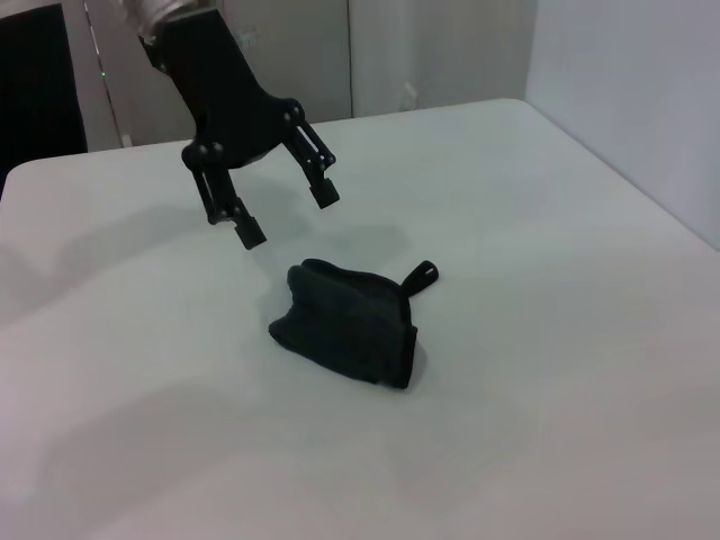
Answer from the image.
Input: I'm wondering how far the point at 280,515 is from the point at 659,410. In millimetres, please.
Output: My estimate is 251 millimetres.
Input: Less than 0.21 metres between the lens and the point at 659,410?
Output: No
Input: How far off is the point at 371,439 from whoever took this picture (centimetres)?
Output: Around 42.3 centimetres.
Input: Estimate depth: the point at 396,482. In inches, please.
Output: 15.7 inches or so.
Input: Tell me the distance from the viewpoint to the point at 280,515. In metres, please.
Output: 0.380 metres or so.
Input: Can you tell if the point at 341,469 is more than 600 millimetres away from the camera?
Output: No
